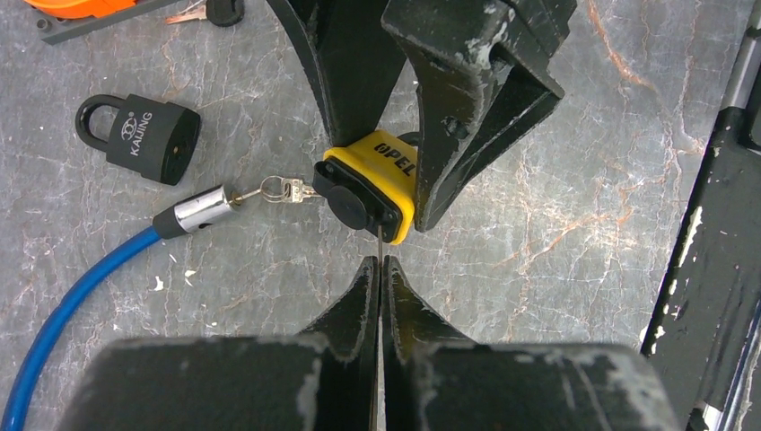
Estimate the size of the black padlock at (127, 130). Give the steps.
Real size: about 9.1 cm
Opposite edges: (76, 113), (193, 152)
Size in pixels = sqrt((193 - 76)^2 + (152 - 113)^2) = 123 px
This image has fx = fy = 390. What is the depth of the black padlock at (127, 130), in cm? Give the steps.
Depth = focal length * real size / size in pixels = 390 * 9.1 / 123 = 28.9 cm
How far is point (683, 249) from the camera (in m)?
0.278
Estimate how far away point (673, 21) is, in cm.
28.5
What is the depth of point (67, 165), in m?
0.298
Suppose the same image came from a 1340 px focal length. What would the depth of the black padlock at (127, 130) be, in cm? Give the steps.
Depth = focal length * real size / size in pixels = 1340 * 9.1 / 123 = 99.1 cm
